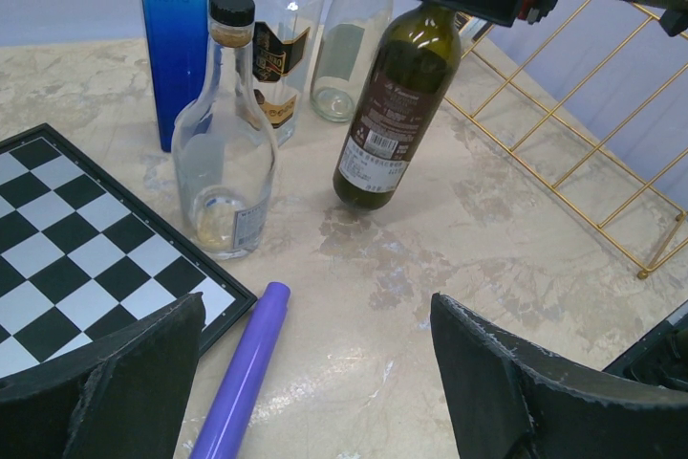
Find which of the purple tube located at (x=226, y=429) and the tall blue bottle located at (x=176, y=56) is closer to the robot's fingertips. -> purple tube
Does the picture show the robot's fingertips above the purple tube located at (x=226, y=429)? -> yes
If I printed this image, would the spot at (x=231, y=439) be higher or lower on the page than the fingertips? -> lower
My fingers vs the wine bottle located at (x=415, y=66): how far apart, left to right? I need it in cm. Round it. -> right by 7
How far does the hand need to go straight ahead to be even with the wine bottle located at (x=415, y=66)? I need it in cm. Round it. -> 25
